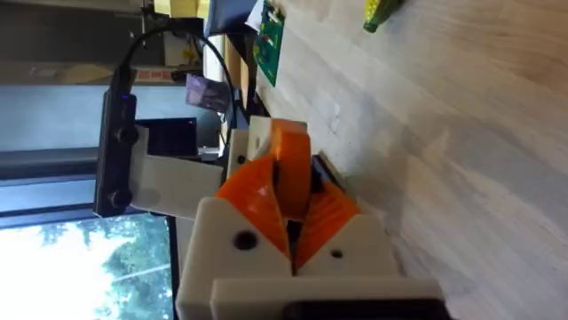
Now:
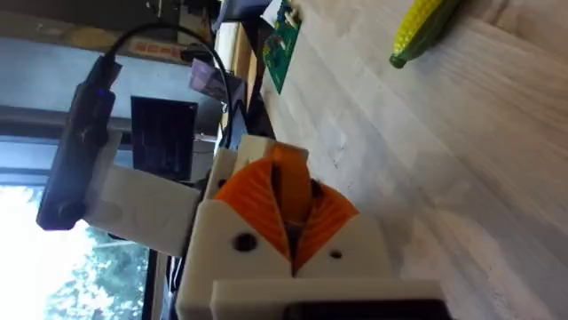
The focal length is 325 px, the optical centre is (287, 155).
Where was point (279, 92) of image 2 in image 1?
[273, 85]
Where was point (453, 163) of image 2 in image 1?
[428, 98]
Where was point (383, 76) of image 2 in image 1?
[362, 43]
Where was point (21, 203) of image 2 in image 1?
[39, 243]
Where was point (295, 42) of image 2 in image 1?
[282, 36]
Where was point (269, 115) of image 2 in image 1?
[267, 108]
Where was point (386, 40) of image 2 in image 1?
[359, 13]
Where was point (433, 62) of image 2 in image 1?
[400, 22]
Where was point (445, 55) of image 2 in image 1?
[408, 13]
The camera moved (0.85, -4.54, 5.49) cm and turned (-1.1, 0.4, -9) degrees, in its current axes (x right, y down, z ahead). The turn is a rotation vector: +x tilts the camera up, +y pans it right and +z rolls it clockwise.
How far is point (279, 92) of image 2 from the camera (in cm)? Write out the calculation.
Same point in image 1: (273, 85)
Lens distortion: small
Without the rotation = (273, 85) rotated by (1.1, -0.4, 9) degrees = (282, 77)
Shift in y = 77 − 92 = -15 px
Pixels from centre = 77 − 155 = -78 px
Depth = (focal length × move down − pixels from centre × move ahead) ÷ shift = (325 × (-4.54) − (-78) × 5.49) ÷ (-15) = (-1475.5 − (-428.22)) ÷ (-15) = -1047.28 ÷ (-15) = 69.8 cm
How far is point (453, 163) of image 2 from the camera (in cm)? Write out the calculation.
Same point in image 1: (428, 98)
Lens distortion: small
Without the rotation = (428, 98) rotated by (1.1, -0.4, 9) degrees = (433, 114)
Shift in y = 114 − 163 = -49 px
Pixels from centre = 114 − 155 = -41 px
Depth = (focal length × move down − pixels from centre × move ahead) ÷ shift = (325 × (-4.54) − (-41) × 5.49) ÷ (-49) = (-1475.5 − (-225.09)) ÷ (-49) = -1250.41 ÷ (-49) = 25.5 cm
